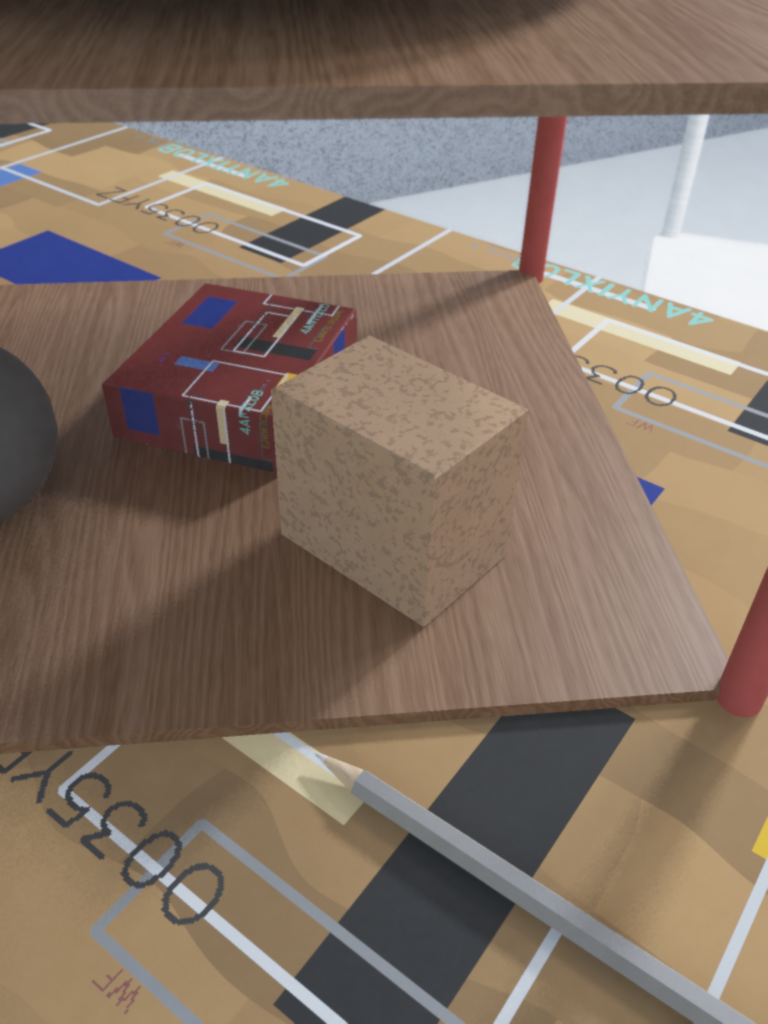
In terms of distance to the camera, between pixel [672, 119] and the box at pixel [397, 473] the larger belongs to pixel [672, 119].
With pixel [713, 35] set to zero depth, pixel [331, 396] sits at 9.5 centimeters.
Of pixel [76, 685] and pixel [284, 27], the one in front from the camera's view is pixel [284, 27].
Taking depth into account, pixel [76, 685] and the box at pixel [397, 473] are 11.4 centimeters apart.
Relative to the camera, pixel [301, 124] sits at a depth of 244.6 centimeters.
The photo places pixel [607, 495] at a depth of 33.6 centimeters.
